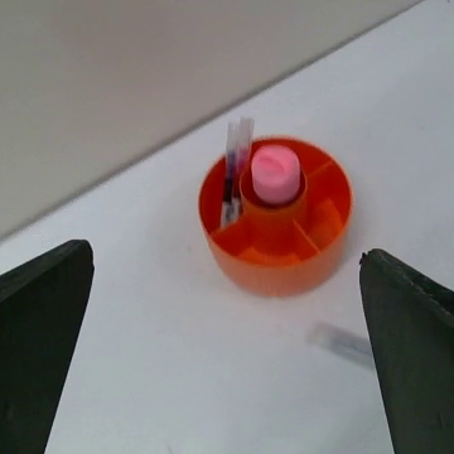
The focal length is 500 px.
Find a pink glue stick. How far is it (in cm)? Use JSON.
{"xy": [275, 173], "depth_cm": 42.2}
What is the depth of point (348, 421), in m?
0.45
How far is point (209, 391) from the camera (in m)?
0.48
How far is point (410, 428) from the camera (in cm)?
10.4
